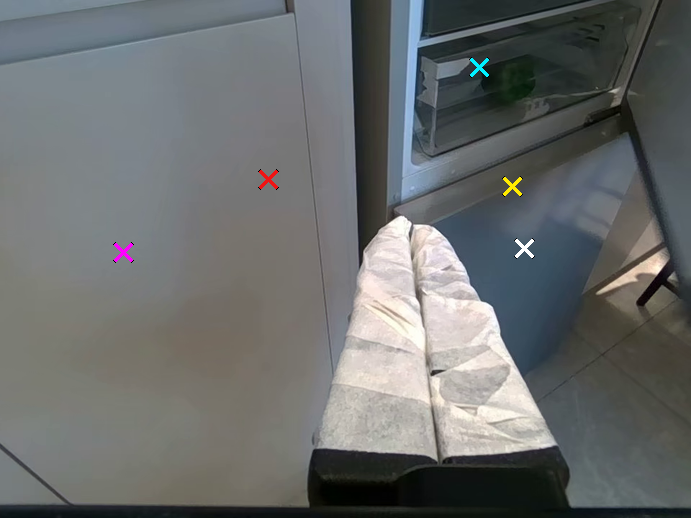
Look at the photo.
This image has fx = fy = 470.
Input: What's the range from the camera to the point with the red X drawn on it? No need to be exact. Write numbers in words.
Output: five hundred ninety-five millimetres
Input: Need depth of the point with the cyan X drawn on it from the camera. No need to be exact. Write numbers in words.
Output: six hundred sixty-four millimetres
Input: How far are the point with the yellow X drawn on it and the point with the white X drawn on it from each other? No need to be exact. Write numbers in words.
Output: one hundred eighty-four millimetres
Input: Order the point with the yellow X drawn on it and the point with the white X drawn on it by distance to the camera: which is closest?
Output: the point with the yellow X drawn on it
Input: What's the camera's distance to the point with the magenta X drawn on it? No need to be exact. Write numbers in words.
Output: five hundred forty-seven millimetres
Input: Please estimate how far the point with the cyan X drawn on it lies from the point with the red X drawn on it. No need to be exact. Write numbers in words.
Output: three hundred forty millimetres
